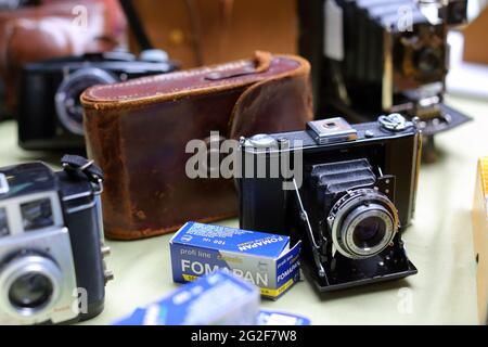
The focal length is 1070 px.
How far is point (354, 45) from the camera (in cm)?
85.8
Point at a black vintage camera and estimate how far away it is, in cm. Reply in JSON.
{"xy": [335, 196], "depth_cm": 64.3}
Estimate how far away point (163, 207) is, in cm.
71.5
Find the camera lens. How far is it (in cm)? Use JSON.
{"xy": [363, 223], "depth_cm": 64.7}
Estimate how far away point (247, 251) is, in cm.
64.1
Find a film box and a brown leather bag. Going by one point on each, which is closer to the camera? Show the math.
Film box: at (203, 304), depth ≈ 57.2 cm
Brown leather bag: at (177, 119), depth ≈ 69.7 cm
Depths: 57.2 < 69.7
Closer: film box
